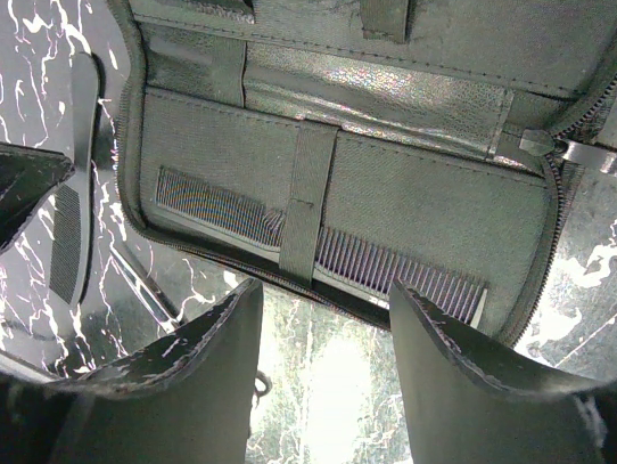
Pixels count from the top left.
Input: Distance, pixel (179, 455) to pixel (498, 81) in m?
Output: approximately 0.154 m
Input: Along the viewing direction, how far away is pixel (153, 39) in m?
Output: approximately 0.226 m
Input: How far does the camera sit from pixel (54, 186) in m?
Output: approximately 0.278 m
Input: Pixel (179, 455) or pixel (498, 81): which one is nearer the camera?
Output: pixel (179, 455)
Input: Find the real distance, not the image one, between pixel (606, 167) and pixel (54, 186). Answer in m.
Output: approximately 0.291 m
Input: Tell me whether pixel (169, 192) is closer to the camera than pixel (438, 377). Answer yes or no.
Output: no
